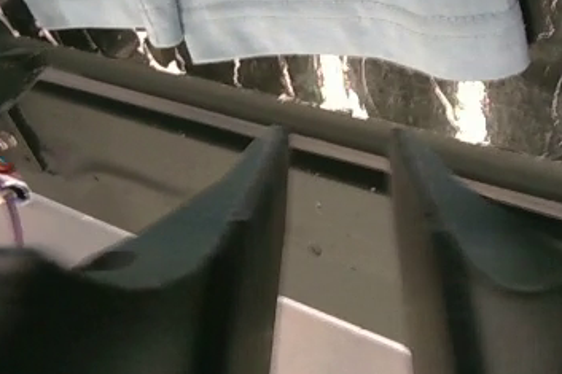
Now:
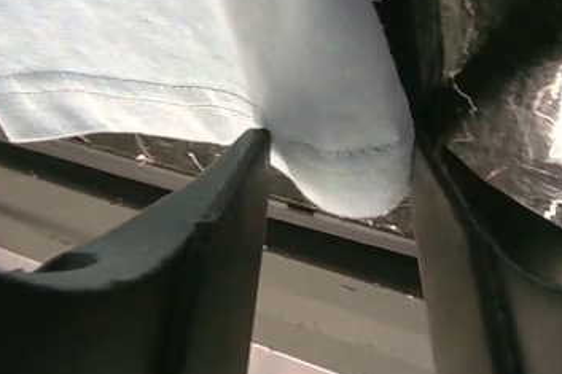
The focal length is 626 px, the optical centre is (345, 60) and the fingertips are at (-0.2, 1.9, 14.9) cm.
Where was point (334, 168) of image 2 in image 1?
[460, 31]
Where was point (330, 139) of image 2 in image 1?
[459, 5]
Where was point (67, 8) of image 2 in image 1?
out of view
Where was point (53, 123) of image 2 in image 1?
[228, 46]
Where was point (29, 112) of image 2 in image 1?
[212, 36]
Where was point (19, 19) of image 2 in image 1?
out of view
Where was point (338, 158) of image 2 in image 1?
[463, 22]
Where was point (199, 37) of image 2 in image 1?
out of view
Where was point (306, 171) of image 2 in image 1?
[436, 40]
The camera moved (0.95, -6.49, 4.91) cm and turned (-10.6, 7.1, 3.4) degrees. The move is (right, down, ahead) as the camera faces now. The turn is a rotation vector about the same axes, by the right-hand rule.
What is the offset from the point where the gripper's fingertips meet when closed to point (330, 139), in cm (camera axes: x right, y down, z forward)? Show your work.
In image 1: (459, 5)
Lens distortion: small
Without the rotation = (459, 5) rotated by (10.6, -7.1, -3.4) degrees = (376, -118)
Parallax in y = -118 − 139 = -257 px
Pixels from centre = -118 − 60 = -178 px
Depth = (focal length × move down − pixels from centre × move ahead) ÷ parallax = (626 × (-6.49) − (-178) × 4.91) ÷ (-257) = (-4062.74 − (-873.98)) ÷ (-257) = -3188.76 ÷ (-257) = 12.4 cm
Right of the camera = (x − centre x) × depth ÷ focal length = (330 − 345) × 12.4 ÷ 626 = -0.3 cm
Down from the camera = (y − centre y) × depth ÷ focal length = (139 − 60) × 12.4 ÷ 626 = 1.6 cm
From the fingertips = (right, down, depth) − fingertips = (-0.3, 1.6, 12.4) − (-0.2, 1.9, 14.9) = (-0.1, -0.3, -2.5) cm
If I closed now, would that point be between the fingertips? no
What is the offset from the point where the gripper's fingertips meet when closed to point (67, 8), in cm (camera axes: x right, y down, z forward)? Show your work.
In image 1: out of view, so can't triangulate
Estimated depth ≈ 14.8 cm
Right of the camera = (x − centre x) × depth ÷ focal length = (67 − 345) × 14.8 ÷ 626 = -6.6 cm
Down from the camera = (y − centre y) × depth ÷ focal length = (8 − 60) × 14.8 ÷ 626 = -1.2 cm
From the fingertips = (right, down, depth) − fingertips = (-6.6, -1.2, 14.8) − (-0.2, 1.9, 14.9) = (-6.4, -3.1, -0.1) cm
If I closed now, would that point be between the fingertips? no
